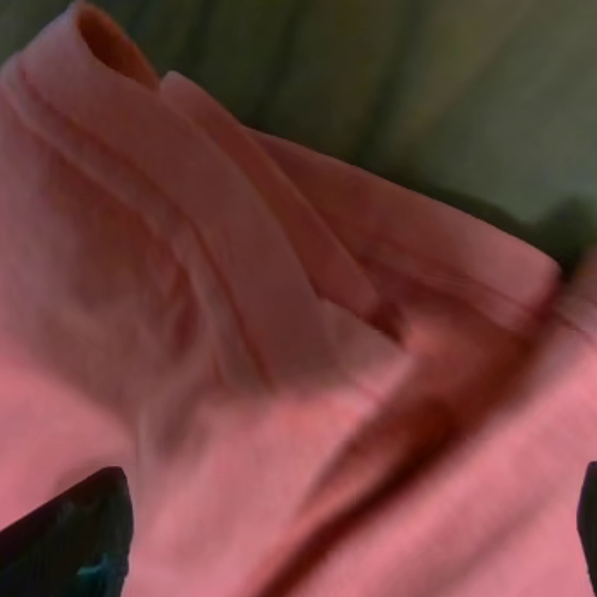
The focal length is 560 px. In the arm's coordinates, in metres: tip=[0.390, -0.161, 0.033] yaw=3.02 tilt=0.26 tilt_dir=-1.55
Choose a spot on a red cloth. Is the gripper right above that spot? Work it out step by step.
Red cloth: at (190, 308)
Spot straight below the gripper: (357, 431)
Offset right in the picture ~ -0.028 m
Offset up in the picture ~ 0.034 m
Picture right, in the arm's axes = (cos(yaw), sin(yaw)) = (cos(3.02), sin(3.02)) = (-0.993, 0.121)
Picture up, in the arm's axes = (-sin(yaw), cos(yaw)) = (-0.121, -0.993)
Move = offset right * picture right + offset up * picture up = -0.028 * (-0.993, 0.121) + 0.034 * (-0.121, -0.993) = (0.024, -0.037) m
Target = tip + move = (0.390, -0.161) + (0.024, -0.037) = (0.414, -0.198) m
Length of the move = sqrt(0.024**2 + (-0.037)**2) = 0.044 m
Lined up (within 0.02 m)? 0.044 >= 0.02, so no
